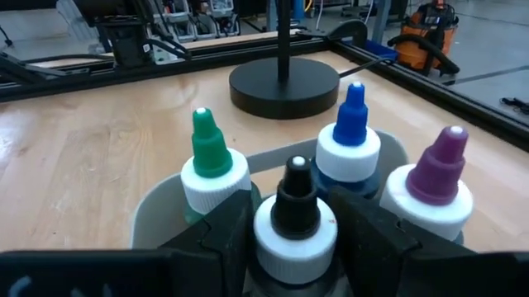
**Suppose the image is mirrored so that its top and bottom trade places. Is the blue-tipped @ (351,140) then on the left or right side?**
Right

**Suppose something hits the green-tipped @ (211,157) on the side next to the purple-tipped @ (438,176). Does the green-tipped @ (211,157) move left or right in the image?**
Left

**Which half, bottom or top, does the purple-tipped @ (438,176) occupy after the frame is given a three-quarter turn clockwise?**
Top

**In an unmirrored copy of the camera image, which side of the blue-tipped @ (351,140) would the green-tipped @ (211,157) appear on: left or right?**
Left

